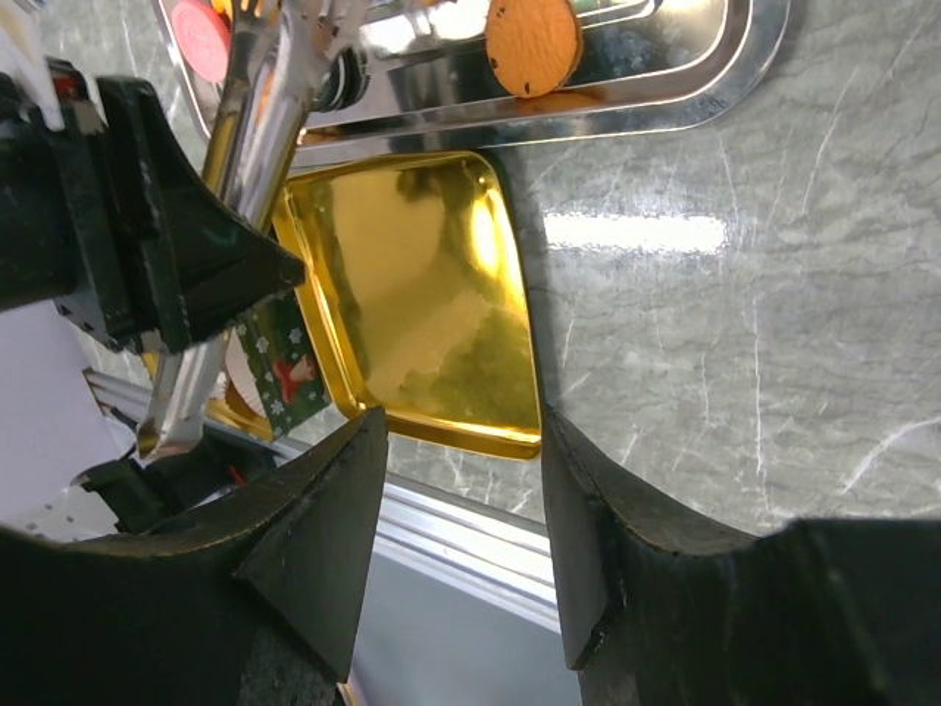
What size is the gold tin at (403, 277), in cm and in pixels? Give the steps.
True size: about 17.9 cm
Opposite edges: (379, 158), (438, 443)
Apparent size = sqrt((438 - 379)^2 + (443 - 158)^2) = 291 px
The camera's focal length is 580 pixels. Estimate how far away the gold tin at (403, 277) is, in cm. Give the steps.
Distance from the camera = focal length * true size / apparent size = 580 * 17.9 / 291 = 35.7 cm
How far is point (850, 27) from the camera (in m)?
0.18
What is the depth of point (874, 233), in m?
0.20
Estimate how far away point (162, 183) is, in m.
0.20
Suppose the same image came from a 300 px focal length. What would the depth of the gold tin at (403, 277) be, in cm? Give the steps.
Distance from the camera = focal length * true size / apparent size = 300 * 17.9 / 291 = 18.5 cm
